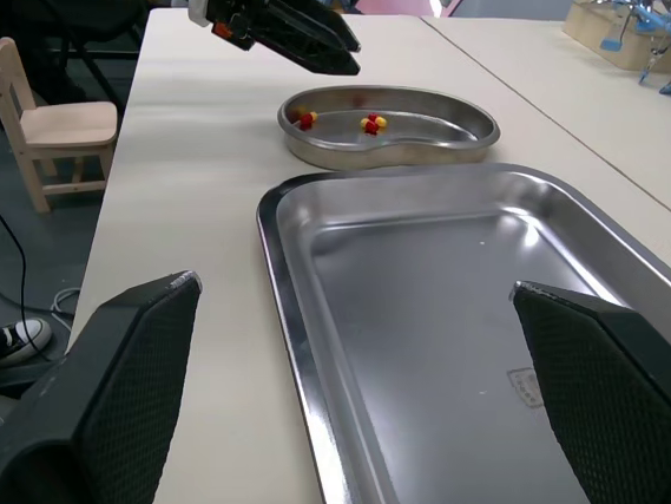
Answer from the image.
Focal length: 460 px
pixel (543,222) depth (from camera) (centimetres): 30.6
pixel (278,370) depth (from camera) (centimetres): 20.2
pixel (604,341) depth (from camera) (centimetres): 7.2
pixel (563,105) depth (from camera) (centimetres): 47.6
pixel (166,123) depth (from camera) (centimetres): 37.5
